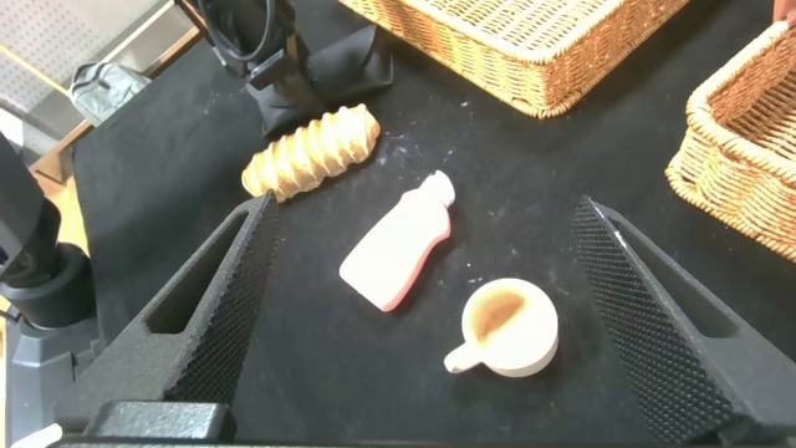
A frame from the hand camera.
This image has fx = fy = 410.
Q: Wiping the photo from its right edge toward its left edge, which gets reached sooner, the bottle near (379, 268) or the cup?
A: the cup
Q: In a horizontally flipped copy of this photo, which side would the cup be on compared with the bottle near (379, 268), right or left?
A: left
